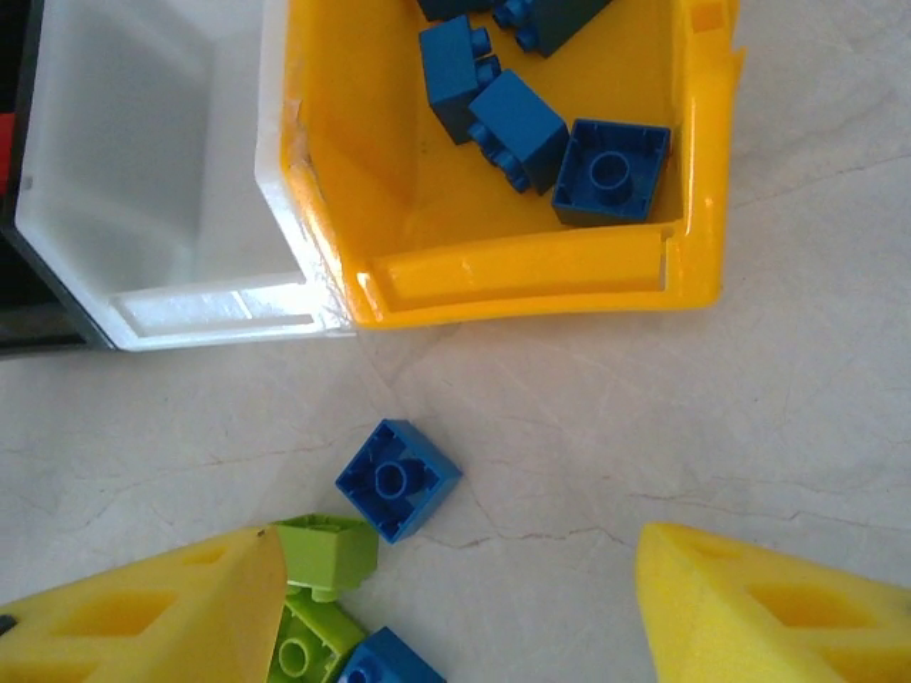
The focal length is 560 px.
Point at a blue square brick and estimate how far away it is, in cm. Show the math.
Pixel: (520, 134)
Edge pixels: (493, 163), (548, 107)
Apparent size = sqrt((548 - 493)^2 + (163 - 107)^2) = 78 px
Actual size ≈ 2.5 cm
Distance from the camera = focal length * actual size / apparent size = 560 * 2.5 / 78 = 17.9 cm
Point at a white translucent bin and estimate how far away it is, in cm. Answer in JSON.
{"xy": [144, 209], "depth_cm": 25.0}
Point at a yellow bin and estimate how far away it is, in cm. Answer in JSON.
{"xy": [422, 231], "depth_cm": 22.9}
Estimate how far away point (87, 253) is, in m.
0.224
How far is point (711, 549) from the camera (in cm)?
7.9
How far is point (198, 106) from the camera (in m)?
0.284
